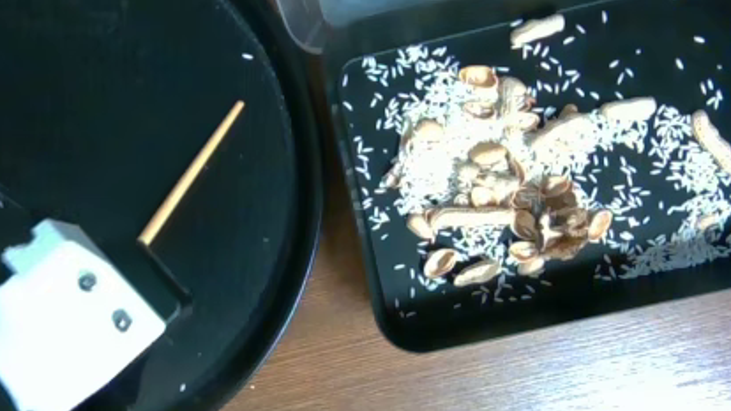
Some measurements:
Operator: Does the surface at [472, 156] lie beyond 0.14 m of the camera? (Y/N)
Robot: Y
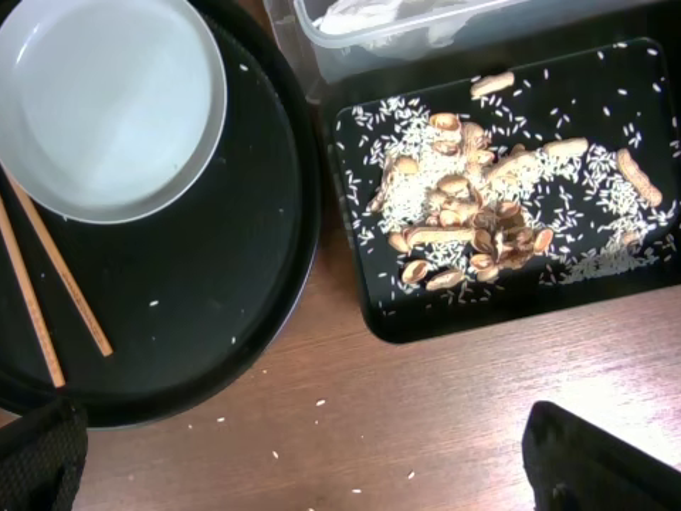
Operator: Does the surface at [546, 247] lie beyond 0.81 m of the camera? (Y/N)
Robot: N
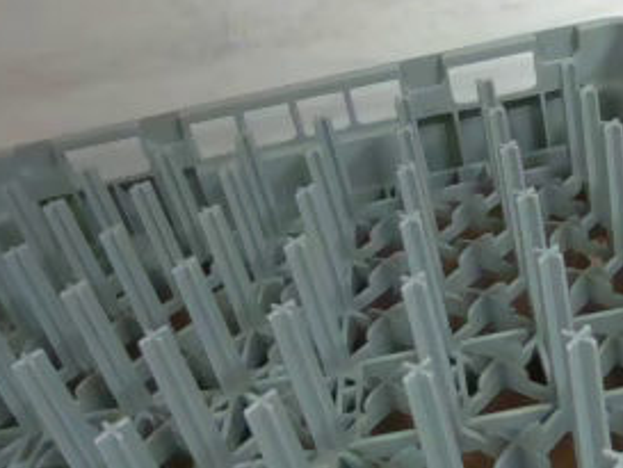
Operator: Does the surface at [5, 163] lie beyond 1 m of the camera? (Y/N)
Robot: N
